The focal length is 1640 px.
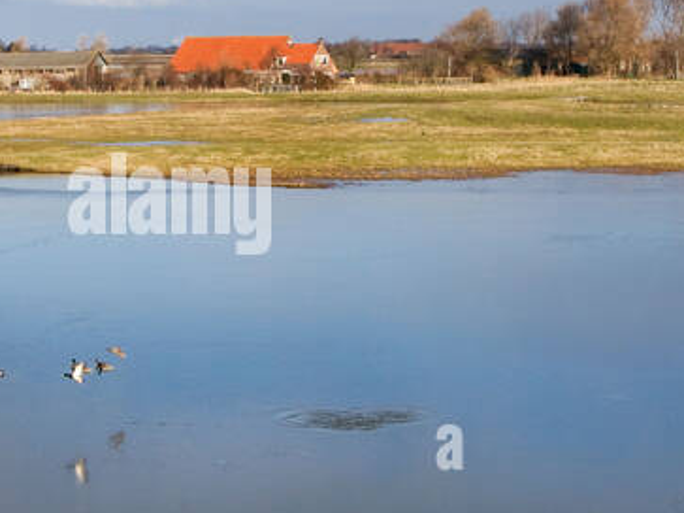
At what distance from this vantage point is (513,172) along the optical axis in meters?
55.3

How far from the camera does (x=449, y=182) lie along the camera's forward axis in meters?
52.6

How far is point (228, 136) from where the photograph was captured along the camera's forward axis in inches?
2658

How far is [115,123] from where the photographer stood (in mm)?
76653

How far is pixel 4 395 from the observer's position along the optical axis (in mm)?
20551

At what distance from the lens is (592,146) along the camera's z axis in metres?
63.5

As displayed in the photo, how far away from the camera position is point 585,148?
6271 cm

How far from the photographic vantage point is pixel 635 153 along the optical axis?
60212mm
